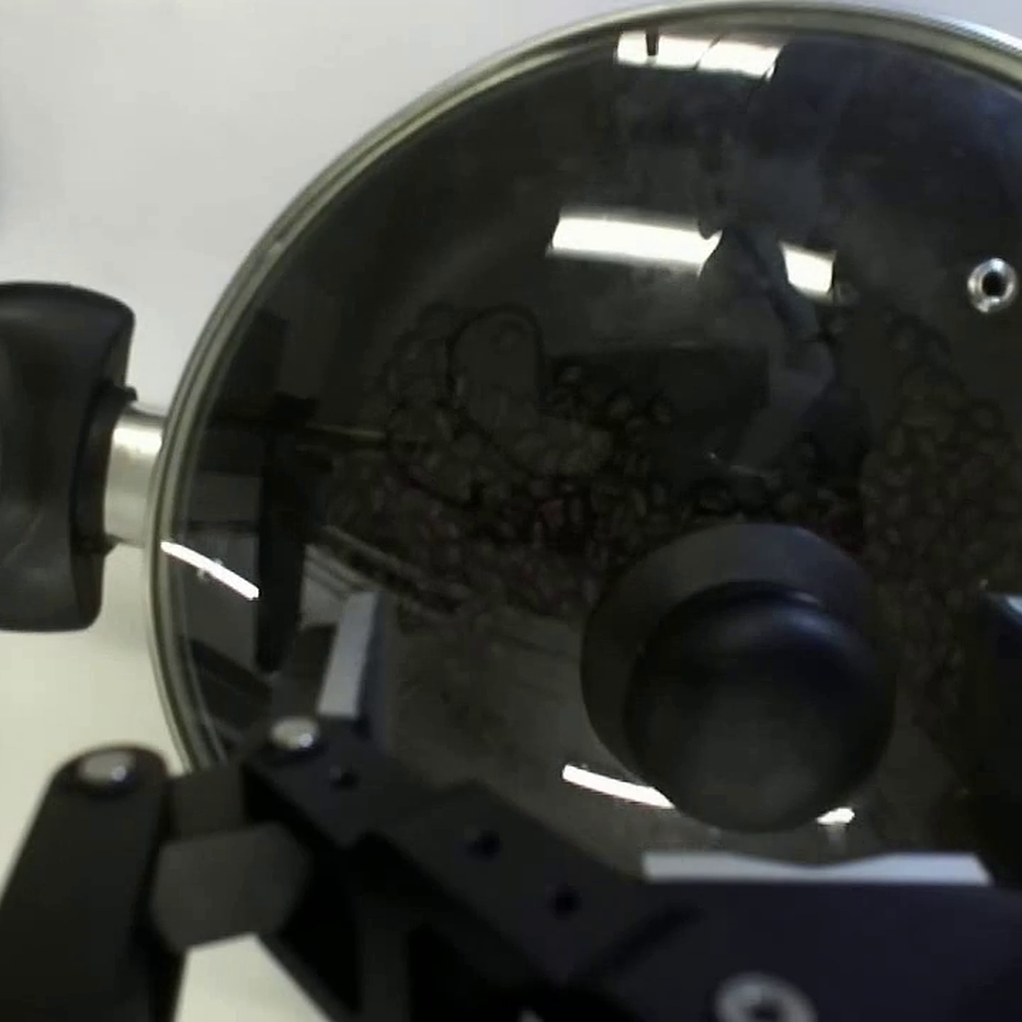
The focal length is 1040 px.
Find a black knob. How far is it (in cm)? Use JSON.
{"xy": [738, 669], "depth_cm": 18.2}
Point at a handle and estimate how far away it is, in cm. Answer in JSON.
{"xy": [39, 335], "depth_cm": 22.9}
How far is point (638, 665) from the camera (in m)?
0.190
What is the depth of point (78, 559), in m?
0.244
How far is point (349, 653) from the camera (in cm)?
13.6
